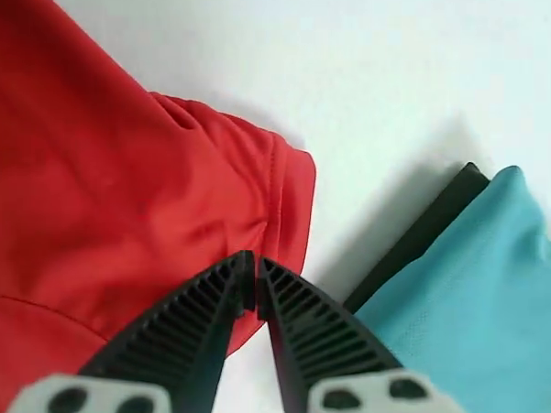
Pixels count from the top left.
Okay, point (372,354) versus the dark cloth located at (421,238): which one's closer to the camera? Point (372,354)
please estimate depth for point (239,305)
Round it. 12 cm
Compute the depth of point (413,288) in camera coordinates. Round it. 18 cm
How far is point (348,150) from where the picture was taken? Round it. 21 cm
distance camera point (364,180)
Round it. 21 cm
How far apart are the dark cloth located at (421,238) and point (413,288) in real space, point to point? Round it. 4 cm
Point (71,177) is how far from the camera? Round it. 18 cm
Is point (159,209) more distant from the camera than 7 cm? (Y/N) Y
